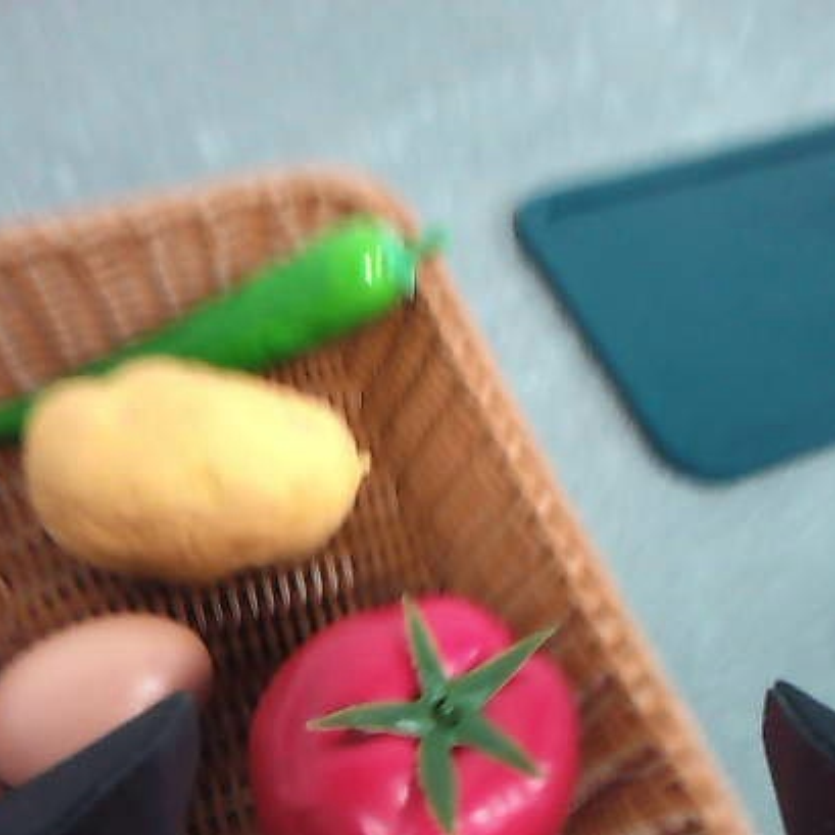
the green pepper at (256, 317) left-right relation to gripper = left
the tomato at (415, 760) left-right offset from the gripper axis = 1.7cm left
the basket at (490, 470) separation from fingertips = 15.8cm
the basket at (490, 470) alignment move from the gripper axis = 0.1cm right and 2.0cm down
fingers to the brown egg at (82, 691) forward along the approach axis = 10.2cm
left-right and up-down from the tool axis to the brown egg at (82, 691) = 10.5cm left and 6.1cm down
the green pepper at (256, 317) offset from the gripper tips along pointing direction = 19.7cm
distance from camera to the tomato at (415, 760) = 20.8cm
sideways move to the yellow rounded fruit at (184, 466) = 8.3cm left
